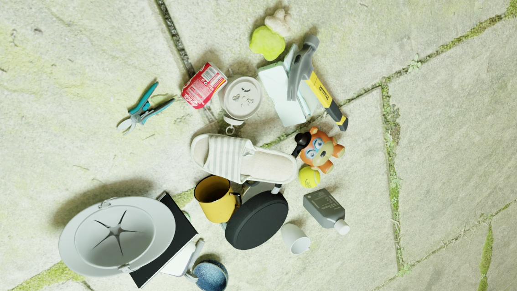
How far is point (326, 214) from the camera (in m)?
1.265
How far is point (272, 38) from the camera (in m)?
0.950
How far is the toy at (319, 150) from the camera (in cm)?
119.4
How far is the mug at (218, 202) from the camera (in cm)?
112.0
